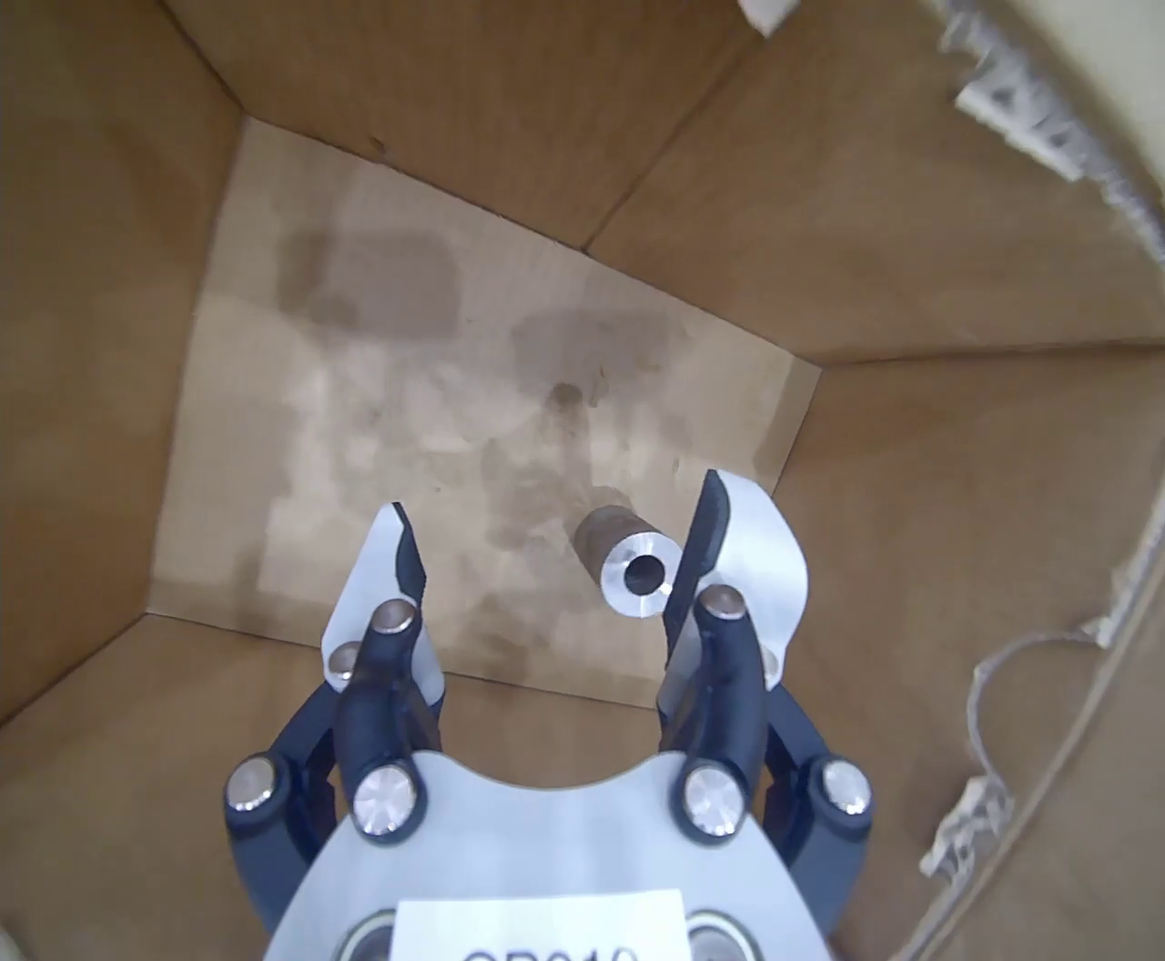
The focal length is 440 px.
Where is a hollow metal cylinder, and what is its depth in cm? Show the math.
Pixel: (624, 549)
Opposite edges: (602, 593), (650, 525)
Apparent size = √((650 − 602)² + (593 − 525)²) = 83 px
Real size ≈ 3.5 cm
Distance from the camera = focal length × real size / apparent size = 440 × 3.5 / 83 = 18.6 cm
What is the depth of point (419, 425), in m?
0.205
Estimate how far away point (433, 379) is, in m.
0.201
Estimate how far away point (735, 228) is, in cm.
14.2
